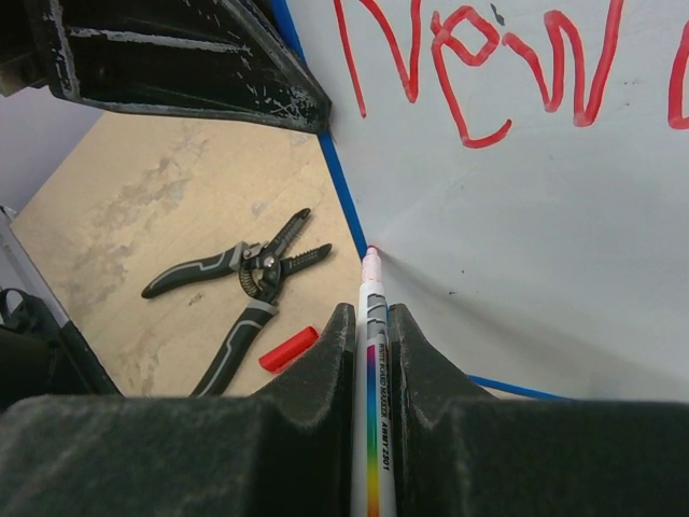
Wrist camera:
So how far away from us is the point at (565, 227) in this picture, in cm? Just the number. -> 14.7
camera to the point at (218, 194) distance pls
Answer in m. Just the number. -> 0.420
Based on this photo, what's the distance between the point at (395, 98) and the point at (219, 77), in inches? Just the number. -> 2.3
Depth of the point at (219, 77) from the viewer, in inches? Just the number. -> 6.2
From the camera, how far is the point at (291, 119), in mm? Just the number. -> 163
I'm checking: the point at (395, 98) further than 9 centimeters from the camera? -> Yes.
